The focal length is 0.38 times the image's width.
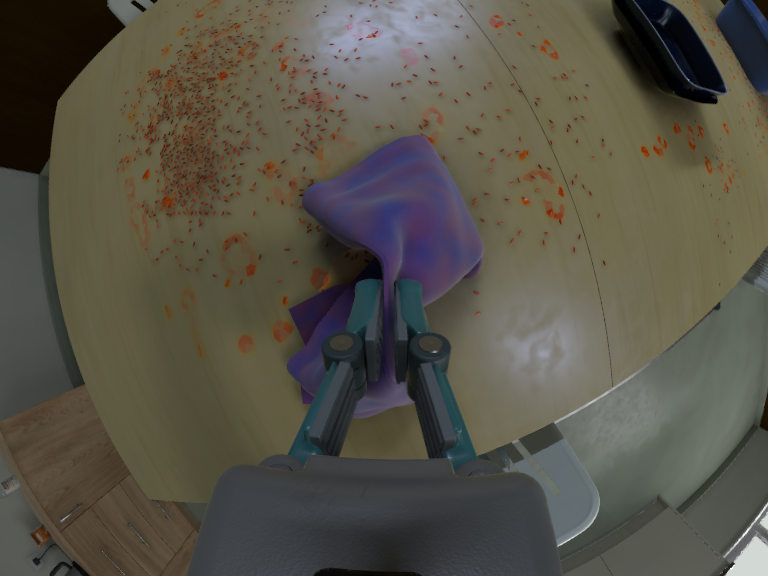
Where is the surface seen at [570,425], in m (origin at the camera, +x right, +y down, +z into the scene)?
(0.818, 0.603, 1.015)

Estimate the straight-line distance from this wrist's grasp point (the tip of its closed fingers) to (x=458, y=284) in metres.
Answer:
0.123

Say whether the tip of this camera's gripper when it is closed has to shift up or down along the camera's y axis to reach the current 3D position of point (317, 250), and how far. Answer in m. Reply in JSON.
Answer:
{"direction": "up", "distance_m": 0.045}

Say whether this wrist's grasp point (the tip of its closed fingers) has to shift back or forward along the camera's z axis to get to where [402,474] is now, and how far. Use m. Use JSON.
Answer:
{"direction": "back", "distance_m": 0.083}

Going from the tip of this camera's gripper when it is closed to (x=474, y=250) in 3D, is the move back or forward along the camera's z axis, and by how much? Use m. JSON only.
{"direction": "forward", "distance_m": 0.059}

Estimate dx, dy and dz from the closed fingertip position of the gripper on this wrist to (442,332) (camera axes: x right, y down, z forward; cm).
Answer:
(4.8, 2.4, 11.0)

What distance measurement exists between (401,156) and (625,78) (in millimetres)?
332

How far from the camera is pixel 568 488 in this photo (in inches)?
10.89

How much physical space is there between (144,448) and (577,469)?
60.9 centimetres

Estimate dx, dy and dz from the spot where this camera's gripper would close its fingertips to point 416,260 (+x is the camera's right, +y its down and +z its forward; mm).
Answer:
(15, -28, 20)

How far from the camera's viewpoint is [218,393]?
0.260m

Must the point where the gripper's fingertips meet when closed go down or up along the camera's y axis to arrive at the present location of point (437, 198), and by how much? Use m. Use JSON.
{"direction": "up", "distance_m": 0.067}

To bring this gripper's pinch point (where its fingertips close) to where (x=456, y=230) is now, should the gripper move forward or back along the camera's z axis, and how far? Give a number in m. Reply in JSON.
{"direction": "forward", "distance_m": 0.042}

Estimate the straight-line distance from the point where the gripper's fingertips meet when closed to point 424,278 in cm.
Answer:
3.5

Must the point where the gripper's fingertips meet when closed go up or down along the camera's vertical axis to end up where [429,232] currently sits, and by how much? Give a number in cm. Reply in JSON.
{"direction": "up", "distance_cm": 4.4}

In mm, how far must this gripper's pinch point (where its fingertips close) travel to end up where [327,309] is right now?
118

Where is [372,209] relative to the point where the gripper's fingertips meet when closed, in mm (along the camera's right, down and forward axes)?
(-8, -54, 13)

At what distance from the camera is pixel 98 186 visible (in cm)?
24.8

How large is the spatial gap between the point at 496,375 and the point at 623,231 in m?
0.200

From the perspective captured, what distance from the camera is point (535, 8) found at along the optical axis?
8.20 inches
